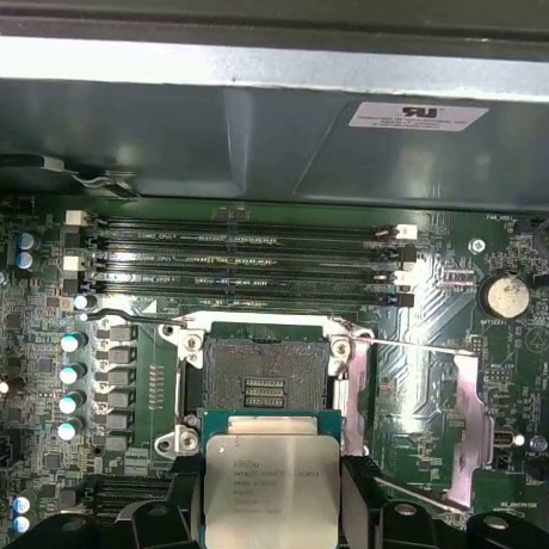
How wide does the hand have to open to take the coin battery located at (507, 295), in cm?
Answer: 2.4 cm
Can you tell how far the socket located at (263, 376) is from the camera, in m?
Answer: 0.225 m
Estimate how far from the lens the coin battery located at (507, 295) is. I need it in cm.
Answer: 22.3 cm
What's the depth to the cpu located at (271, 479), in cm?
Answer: 14.5 cm
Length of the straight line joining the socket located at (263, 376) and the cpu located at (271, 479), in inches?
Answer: 3.2 in
